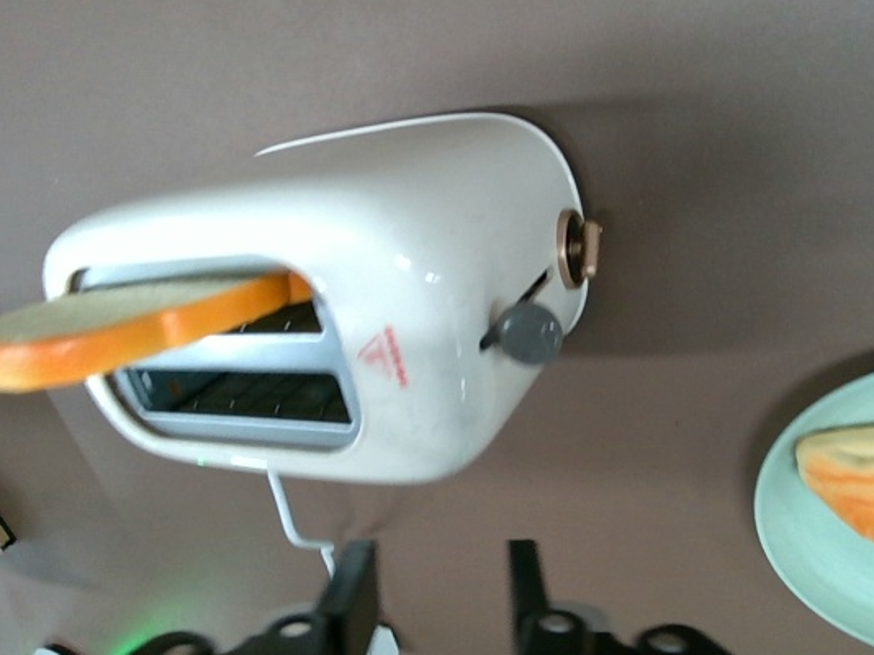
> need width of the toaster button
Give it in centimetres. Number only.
2.4
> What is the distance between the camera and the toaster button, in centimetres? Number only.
22.2
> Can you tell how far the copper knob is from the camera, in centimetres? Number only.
30.5
